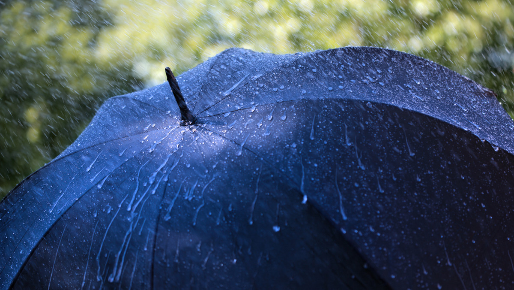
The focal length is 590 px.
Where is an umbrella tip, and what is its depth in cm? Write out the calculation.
Location: (180, 99)
Opposite edges: (166, 67), (191, 124)
Apparent span = sqrt((191 - 166)**2 + (124 - 67)**2) = 62 px
Physical span ~ 7.0 cm
Distance from the camera = focal length * physical span / apparent span = 590 * 7.0 / 62 = 66.6 cm
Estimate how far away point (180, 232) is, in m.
0.628
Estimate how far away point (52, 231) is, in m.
0.707
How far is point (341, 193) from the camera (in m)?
0.610
